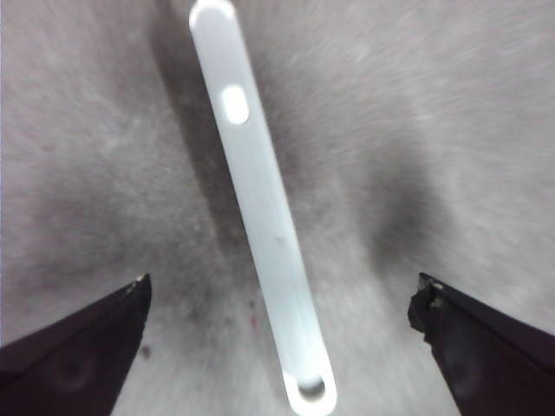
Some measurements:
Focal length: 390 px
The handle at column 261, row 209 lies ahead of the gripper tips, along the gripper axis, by 35 mm.
